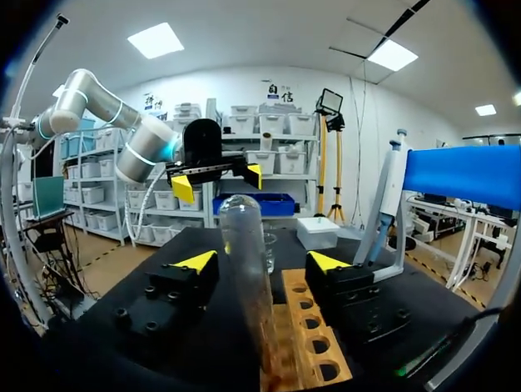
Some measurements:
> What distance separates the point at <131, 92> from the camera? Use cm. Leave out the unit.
209.3
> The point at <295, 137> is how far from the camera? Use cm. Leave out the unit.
171.8
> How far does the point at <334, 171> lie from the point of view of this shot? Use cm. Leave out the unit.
227.8
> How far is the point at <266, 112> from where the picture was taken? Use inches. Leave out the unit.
86.4
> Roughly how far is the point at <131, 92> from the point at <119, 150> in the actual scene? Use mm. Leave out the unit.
1162
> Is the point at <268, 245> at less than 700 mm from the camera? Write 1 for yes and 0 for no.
1
